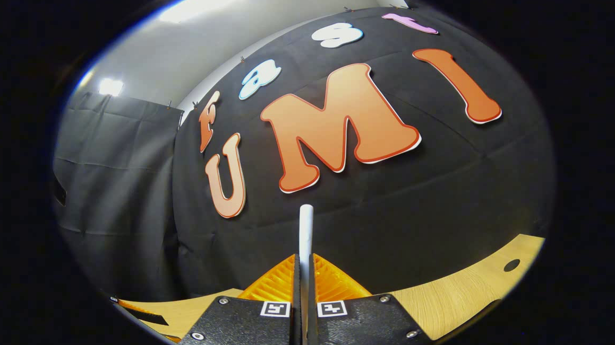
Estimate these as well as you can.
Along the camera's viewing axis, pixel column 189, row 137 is seventy-seven centimetres out.
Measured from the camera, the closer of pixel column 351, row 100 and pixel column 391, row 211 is pixel column 391, row 211.
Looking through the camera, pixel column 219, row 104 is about sixty-seven centimetres away.
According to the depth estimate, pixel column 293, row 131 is forty-one centimetres from the camera.
